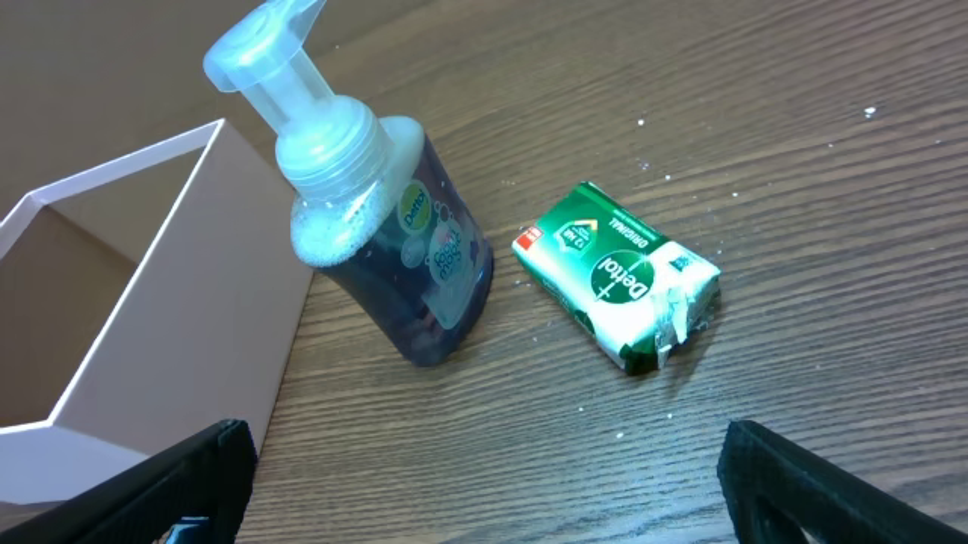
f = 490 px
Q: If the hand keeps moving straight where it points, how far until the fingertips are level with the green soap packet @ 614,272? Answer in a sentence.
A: The axial distance from the jaws to the green soap packet @ 614,272 is 123 mm.
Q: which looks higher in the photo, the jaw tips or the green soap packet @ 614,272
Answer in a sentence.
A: The green soap packet @ 614,272 is higher in the photo.
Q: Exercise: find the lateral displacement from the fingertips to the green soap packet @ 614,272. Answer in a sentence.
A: Compared with the fingertips, the green soap packet @ 614,272 sits off to the side by 58 mm right.
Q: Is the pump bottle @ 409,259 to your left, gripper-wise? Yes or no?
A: yes
